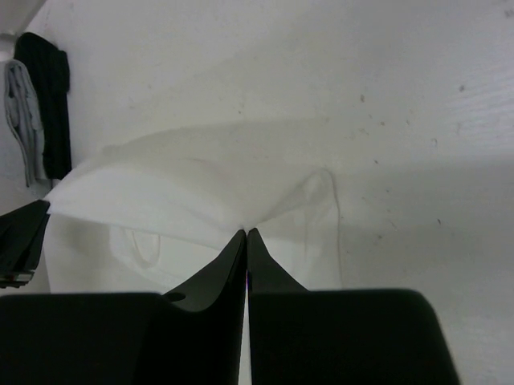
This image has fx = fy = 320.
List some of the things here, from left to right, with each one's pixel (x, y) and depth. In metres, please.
- gray folded cloth: [22, 133], 0.469 m
- black folded cloth: [47, 66], 0.456 m

